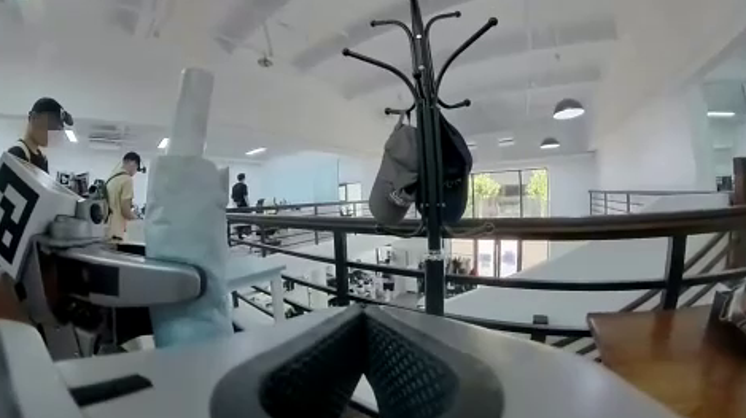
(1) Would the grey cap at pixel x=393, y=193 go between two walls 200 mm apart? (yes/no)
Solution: yes
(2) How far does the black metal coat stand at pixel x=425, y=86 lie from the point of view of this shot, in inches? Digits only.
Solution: 22.2
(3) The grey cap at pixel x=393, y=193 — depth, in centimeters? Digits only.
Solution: 60.6
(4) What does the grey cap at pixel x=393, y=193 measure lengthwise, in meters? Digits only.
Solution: 0.265
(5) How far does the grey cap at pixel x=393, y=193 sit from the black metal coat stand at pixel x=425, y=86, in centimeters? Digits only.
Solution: 28.2
